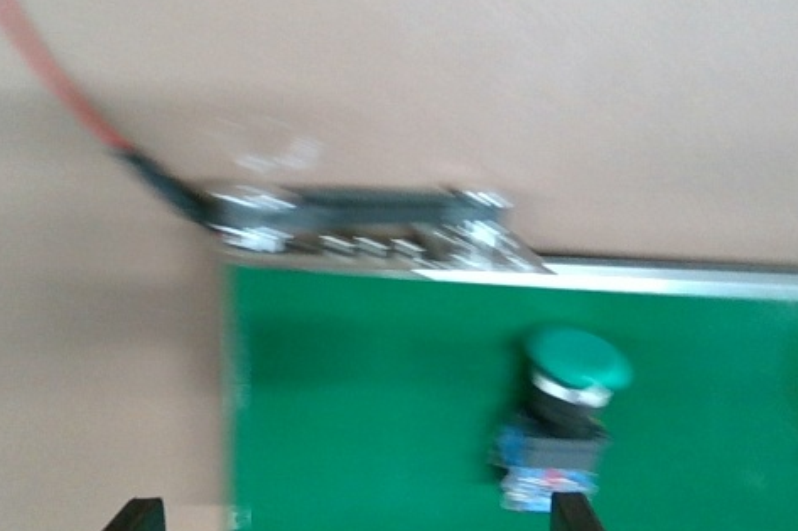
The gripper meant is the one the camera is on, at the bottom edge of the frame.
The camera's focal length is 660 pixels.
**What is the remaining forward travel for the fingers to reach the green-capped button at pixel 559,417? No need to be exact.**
12 centimeters.

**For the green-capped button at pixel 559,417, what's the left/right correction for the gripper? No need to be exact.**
8 centimeters right.

